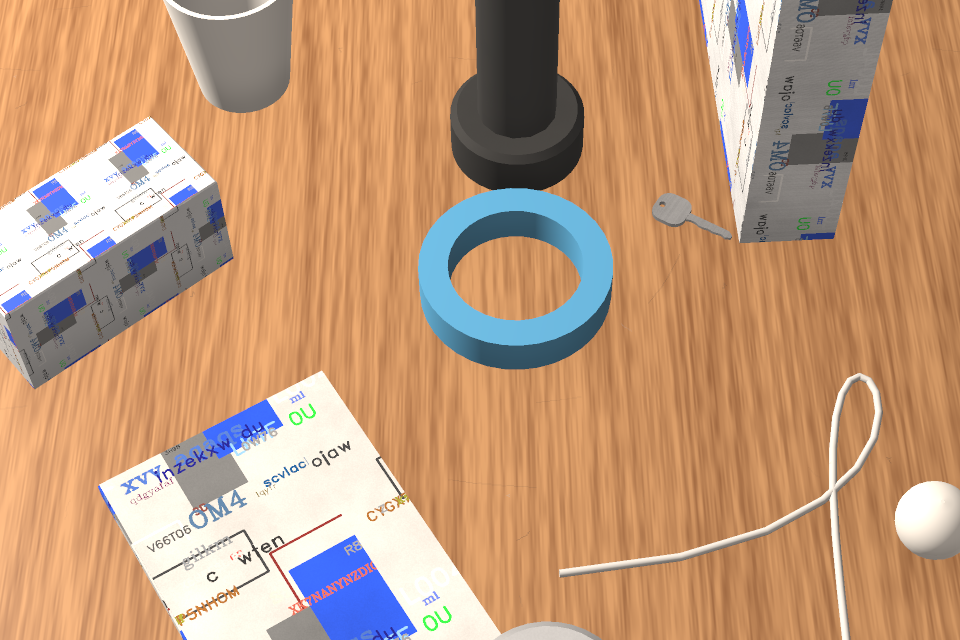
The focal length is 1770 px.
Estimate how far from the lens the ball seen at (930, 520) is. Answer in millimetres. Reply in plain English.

The camera is separated from the ball seen at (930, 520) by 878 mm.

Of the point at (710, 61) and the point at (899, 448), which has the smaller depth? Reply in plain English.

Comparing the point at (710, 61) with the point at (899, 448), the nearer to the camera is the point at (899, 448).

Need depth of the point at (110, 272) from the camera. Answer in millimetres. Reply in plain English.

Seen from the camera, the point at (110, 272) lies at a depth of 950 mm.

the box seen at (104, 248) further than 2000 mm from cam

No.

